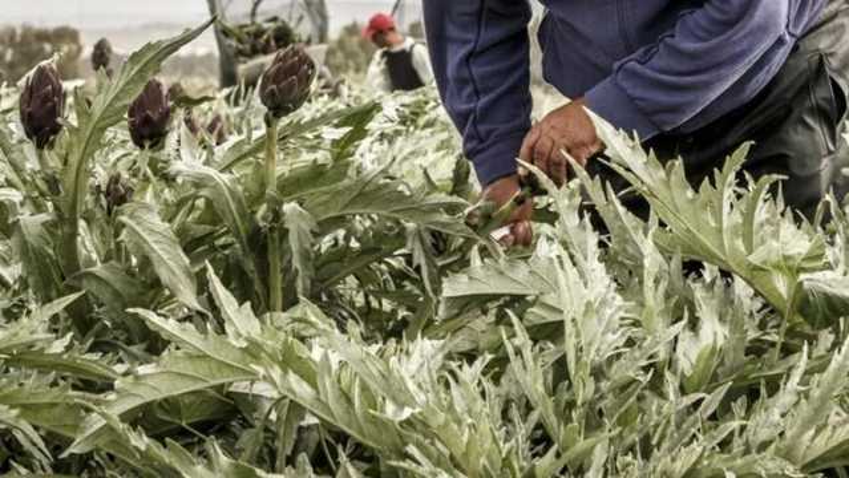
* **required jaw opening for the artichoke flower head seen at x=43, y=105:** 0.06 m
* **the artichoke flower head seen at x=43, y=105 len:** 0.12 m
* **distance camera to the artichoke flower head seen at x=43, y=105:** 3.10 m
